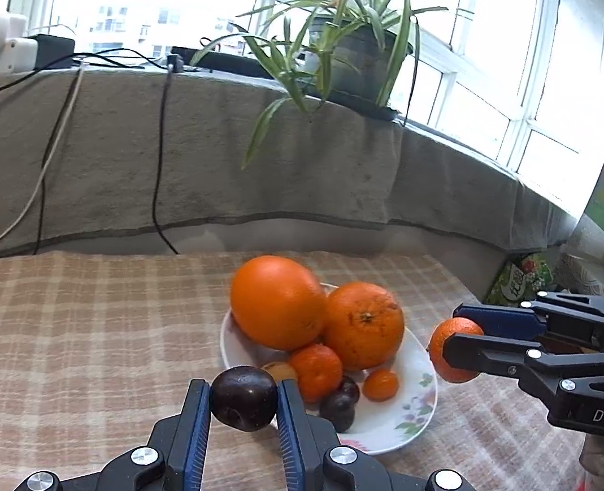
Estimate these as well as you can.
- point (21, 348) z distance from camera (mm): 192
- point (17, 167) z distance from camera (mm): 257
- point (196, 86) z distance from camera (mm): 313
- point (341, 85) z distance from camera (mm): 406
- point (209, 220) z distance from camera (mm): 396
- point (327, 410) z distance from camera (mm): 209
